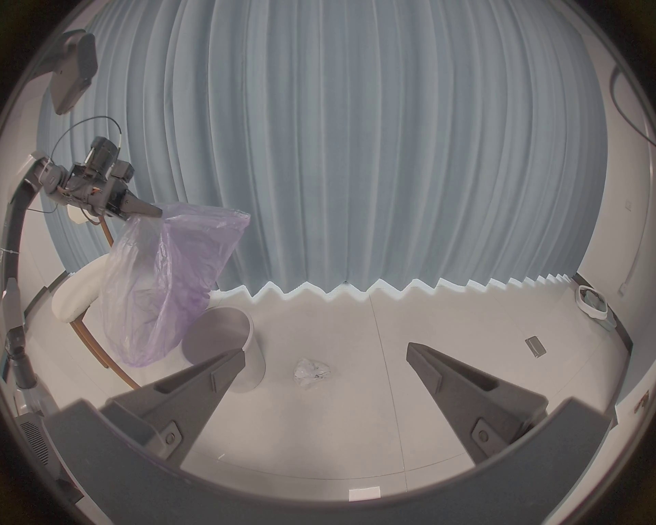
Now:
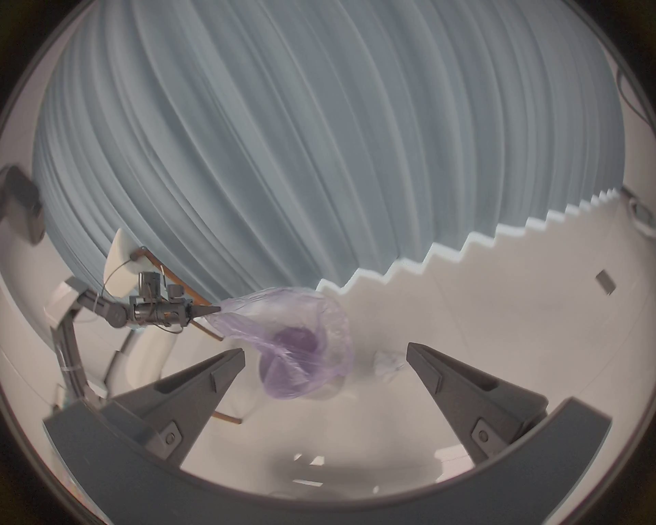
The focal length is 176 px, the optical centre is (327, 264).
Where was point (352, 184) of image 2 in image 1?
[325, 201]
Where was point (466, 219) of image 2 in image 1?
[414, 264]
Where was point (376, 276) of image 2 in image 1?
[320, 292]
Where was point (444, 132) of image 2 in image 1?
[415, 186]
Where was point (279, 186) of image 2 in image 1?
[264, 181]
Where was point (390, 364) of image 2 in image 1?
[311, 370]
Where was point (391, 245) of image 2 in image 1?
[341, 268]
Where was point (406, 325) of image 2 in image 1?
[336, 341]
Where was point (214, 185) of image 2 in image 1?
[208, 156]
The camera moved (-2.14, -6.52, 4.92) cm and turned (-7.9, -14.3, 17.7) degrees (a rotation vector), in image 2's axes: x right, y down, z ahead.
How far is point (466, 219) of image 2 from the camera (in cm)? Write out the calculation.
In image 1: (414, 264)
Lens distortion: too large to triangulate
Depth by eye ≈ 59.5 cm
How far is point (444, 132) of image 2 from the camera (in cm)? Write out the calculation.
In image 1: (415, 186)
Lens distortion: too large to triangulate
Depth by eye ≈ 40.6 cm
